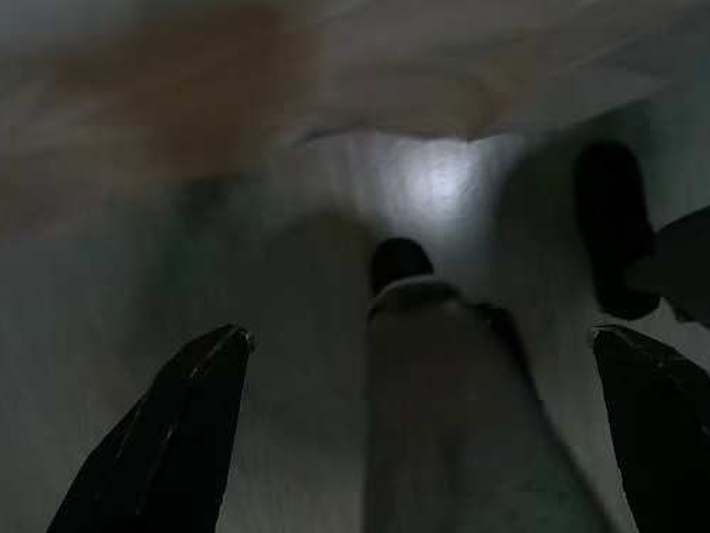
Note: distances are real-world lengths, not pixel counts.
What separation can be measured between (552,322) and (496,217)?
0.441 feet

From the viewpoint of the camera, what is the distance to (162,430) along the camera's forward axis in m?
0.077

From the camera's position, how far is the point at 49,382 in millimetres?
663

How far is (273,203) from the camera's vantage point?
2.055ft

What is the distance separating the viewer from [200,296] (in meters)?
0.647

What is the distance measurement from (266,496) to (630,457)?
2.145 ft

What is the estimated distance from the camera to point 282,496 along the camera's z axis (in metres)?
0.686

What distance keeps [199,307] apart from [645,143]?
50.2cm

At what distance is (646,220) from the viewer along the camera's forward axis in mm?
588

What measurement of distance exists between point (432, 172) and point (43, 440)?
0.536m

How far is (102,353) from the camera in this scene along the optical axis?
2.155 ft

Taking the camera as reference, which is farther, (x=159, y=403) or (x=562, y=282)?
(x=562, y=282)

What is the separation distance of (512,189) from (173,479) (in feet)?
1.914

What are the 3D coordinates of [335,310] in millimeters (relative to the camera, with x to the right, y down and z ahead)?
(-22, 49, 649)

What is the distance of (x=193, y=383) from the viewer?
0.085 m

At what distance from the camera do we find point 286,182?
62.2cm

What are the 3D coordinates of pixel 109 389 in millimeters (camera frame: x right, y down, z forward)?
(-277, 139, 665)

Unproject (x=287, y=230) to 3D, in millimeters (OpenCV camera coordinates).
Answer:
(-71, -38, 631)

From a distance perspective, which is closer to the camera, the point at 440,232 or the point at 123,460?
the point at 123,460

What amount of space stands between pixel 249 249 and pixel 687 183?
0.466 meters

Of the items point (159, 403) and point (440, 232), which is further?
point (440, 232)
